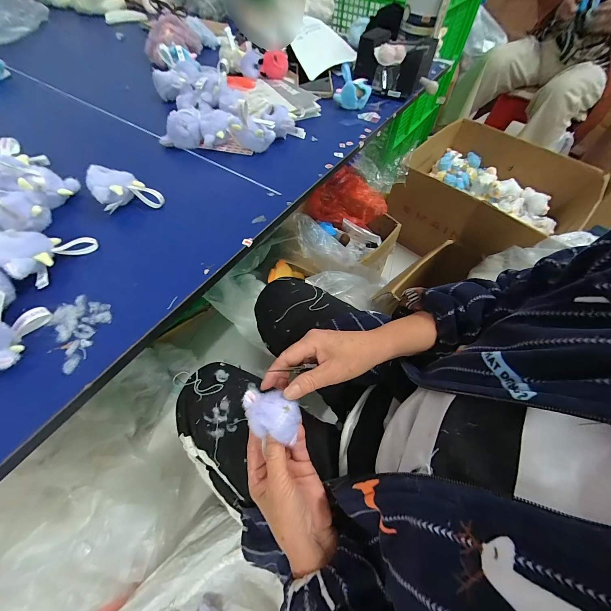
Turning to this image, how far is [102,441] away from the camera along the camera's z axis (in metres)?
0.58

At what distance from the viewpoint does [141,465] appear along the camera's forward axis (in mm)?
600

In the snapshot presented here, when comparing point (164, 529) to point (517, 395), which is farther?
point (164, 529)

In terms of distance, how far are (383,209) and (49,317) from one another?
0.83 meters

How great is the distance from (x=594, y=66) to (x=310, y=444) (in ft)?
5.25

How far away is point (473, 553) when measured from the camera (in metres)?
0.15

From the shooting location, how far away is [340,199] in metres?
0.93

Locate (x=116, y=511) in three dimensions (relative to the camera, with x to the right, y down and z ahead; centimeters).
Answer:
(-34.4, 37.5, 50.5)

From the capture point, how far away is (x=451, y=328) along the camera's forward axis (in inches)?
11.86

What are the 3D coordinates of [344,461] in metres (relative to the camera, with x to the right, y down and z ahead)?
(0.045, 0.181, 0.322)

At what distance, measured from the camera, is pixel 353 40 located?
741 mm

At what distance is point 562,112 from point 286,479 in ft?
4.75

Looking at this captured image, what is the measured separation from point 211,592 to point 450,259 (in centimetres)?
91.0

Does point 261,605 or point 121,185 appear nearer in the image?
point 121,185

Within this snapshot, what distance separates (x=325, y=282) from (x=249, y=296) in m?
0.20

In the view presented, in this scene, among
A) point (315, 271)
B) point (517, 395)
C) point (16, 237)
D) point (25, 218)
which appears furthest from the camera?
point (315, 271)

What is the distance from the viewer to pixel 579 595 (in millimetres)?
124

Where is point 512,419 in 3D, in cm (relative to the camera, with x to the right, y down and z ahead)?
(13.6, 7.5, 18.3)

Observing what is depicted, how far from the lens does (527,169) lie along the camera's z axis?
105.9 cm

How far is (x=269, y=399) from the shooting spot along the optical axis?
28.2 centimetres

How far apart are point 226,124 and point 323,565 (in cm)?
57.8

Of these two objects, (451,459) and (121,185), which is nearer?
(451,459)

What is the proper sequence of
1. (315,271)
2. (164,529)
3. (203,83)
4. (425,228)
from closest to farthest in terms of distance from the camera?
(203,83), (164,529), (315,271), (425,228)
